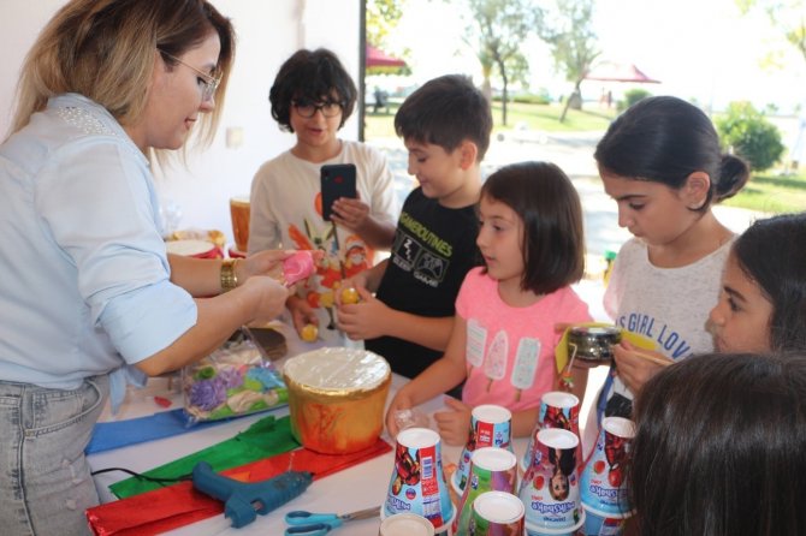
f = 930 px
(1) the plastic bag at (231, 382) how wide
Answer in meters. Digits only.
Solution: 0.181
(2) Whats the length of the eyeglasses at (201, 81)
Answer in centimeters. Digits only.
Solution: 11.5
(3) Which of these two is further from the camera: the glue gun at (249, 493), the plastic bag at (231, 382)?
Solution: plastic bag
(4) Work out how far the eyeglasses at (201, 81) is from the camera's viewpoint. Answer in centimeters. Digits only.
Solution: 152.3
